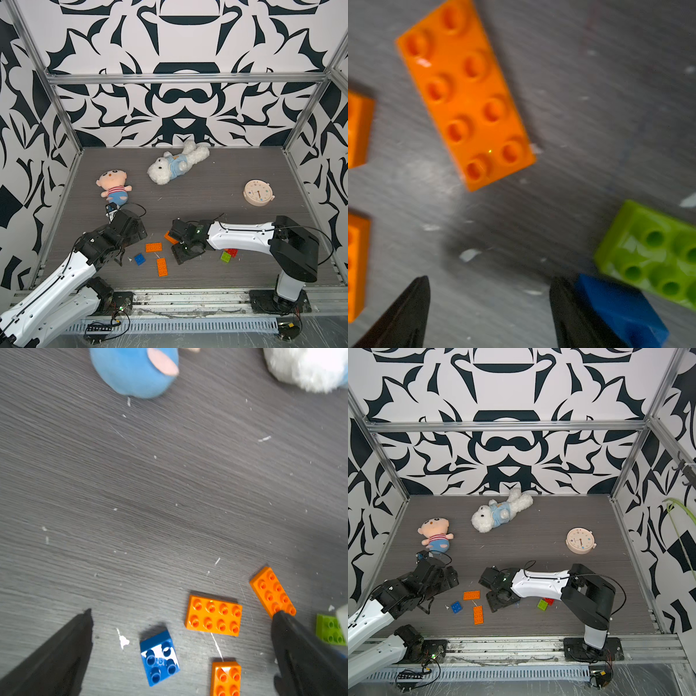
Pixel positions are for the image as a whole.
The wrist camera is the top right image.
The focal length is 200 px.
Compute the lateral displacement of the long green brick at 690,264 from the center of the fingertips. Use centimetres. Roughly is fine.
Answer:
Around 8 centimetres to the right.
